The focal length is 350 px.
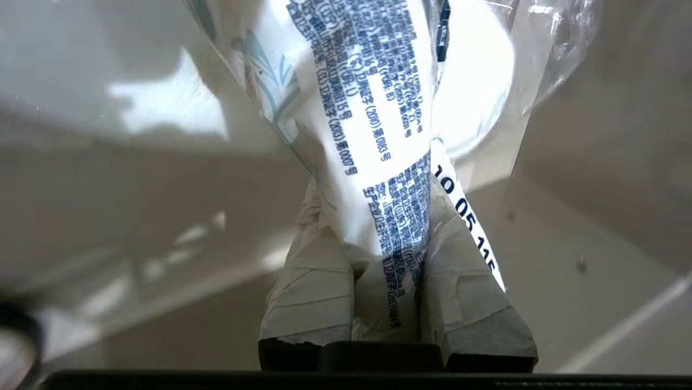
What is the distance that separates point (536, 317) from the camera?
210 mm

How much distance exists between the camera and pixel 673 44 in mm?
213

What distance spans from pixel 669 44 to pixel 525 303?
182 millimetres

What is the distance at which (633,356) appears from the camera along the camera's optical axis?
194 mm

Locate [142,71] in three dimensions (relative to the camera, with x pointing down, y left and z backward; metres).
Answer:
(-0.050, 0.083, -0.140)

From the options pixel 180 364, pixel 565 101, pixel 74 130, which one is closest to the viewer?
pixel 74 130

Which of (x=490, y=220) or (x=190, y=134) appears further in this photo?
(x=490, y=220)

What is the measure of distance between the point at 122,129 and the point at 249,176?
64 mm

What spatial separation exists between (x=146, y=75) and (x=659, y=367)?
296 mm

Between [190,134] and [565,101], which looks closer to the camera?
[190,134]

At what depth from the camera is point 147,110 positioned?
0.488 ft

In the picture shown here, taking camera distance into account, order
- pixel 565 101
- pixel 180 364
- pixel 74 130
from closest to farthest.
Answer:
pixel 74 130
pixel 180 364
pixel 565 101

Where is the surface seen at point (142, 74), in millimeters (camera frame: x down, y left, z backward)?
(-48, 83, -140)

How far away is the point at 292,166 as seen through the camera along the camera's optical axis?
0.206 metres

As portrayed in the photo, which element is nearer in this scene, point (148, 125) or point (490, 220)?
point (148, 125)

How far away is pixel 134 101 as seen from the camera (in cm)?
14.4

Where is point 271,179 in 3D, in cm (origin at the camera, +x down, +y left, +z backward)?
(-0.9, 4.5, -20.2)

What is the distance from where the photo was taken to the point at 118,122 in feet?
0.477

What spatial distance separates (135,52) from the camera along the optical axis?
0.135m

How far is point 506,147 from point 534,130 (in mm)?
28

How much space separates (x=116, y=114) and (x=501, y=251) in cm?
24.6

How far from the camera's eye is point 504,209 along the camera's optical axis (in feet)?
0.945

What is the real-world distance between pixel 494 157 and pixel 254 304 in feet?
0.756
